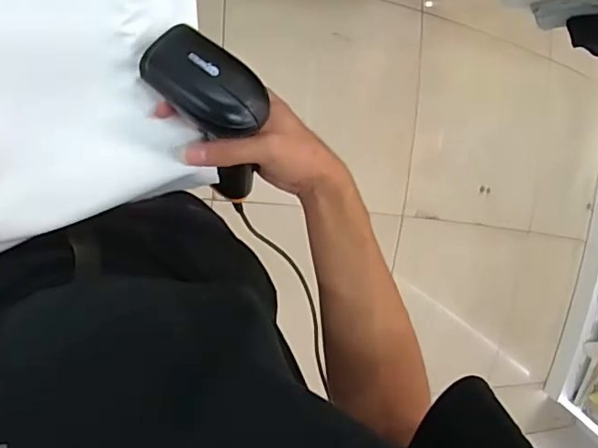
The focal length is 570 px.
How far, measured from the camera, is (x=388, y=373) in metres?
0.45

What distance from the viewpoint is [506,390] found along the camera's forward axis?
1842 mm

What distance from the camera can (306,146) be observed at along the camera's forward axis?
0.46m

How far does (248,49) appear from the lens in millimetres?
1334

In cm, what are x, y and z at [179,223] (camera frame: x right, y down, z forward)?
(-12.2, -0.1, 56.3)

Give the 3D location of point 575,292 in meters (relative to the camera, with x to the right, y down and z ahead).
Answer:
(1.077, 0.204, 1.944)

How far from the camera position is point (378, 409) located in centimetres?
44.6

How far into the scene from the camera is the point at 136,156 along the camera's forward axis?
45.5 centimetres

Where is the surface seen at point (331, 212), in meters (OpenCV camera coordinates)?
(0.028, -0.010, 0.476)

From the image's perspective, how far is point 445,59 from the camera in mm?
1533

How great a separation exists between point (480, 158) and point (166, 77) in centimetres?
142.1

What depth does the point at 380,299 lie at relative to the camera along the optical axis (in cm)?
46.5

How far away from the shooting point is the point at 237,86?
417 mm
